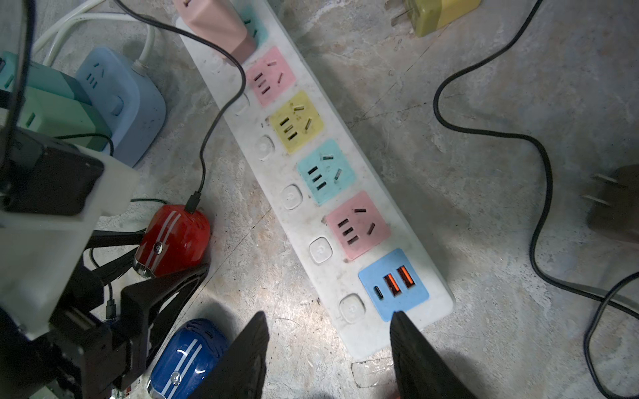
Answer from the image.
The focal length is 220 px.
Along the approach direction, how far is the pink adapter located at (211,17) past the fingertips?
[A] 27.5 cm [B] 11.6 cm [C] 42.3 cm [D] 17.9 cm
[B]

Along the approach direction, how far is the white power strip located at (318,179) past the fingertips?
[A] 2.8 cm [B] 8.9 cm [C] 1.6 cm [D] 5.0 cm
[B]

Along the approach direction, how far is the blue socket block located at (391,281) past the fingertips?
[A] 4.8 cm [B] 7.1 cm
[A]

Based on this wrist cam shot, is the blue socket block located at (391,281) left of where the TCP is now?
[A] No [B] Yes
[A]

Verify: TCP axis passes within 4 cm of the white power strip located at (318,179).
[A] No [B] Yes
[B]

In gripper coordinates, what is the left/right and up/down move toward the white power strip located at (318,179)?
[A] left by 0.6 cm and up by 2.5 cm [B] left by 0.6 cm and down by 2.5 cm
[A]

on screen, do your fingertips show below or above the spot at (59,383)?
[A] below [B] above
[B]

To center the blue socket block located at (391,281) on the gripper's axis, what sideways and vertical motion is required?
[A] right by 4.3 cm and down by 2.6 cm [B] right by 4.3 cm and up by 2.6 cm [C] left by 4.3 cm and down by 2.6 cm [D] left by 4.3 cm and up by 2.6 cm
[A]

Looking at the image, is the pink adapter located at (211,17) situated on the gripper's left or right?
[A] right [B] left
[B]

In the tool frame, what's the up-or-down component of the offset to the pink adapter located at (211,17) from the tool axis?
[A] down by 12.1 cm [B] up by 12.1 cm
[B]

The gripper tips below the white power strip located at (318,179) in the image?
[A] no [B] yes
[B]

